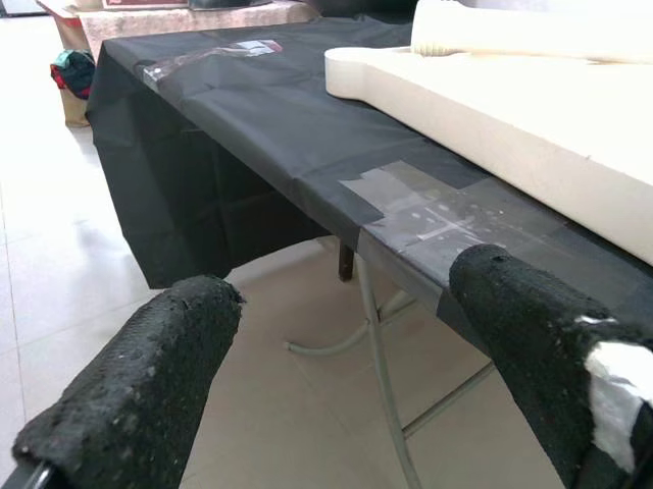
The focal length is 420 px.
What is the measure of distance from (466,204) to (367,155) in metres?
0.082

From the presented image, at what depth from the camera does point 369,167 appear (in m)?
0.266

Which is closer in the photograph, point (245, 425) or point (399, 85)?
point (399, 85)

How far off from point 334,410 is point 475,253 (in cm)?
83.5

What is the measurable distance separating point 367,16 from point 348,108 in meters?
0.535

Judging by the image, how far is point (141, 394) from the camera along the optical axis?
61 millimetres

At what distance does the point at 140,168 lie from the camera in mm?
751

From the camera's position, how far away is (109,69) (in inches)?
25.42

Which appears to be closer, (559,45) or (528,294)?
(528,294)

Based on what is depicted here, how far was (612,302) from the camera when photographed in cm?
16.6

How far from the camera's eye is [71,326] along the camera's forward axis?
105.4 centimetres

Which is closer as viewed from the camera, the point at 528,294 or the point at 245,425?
the point at 528,294

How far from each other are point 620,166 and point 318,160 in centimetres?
16.5

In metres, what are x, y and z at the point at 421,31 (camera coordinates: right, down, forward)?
(0.083, -0.194, 0.377)

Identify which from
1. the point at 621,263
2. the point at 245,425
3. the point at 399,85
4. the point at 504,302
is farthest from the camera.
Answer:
the point at 245,425

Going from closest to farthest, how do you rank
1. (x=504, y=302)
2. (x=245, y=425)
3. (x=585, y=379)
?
(x=585, y=379) → (x=504, y=302) → (x=245, y=425)

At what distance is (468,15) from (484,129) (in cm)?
17.9

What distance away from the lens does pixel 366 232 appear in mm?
210

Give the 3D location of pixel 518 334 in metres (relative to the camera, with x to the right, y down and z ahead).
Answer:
(0.034, 0.016, 0.075)

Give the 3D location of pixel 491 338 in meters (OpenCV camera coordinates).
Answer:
(0.034, 0.020, 0.087)

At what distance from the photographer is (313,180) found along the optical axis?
9.96 inches

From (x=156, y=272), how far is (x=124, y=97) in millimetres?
380

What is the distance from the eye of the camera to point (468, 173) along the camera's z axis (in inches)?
10.28
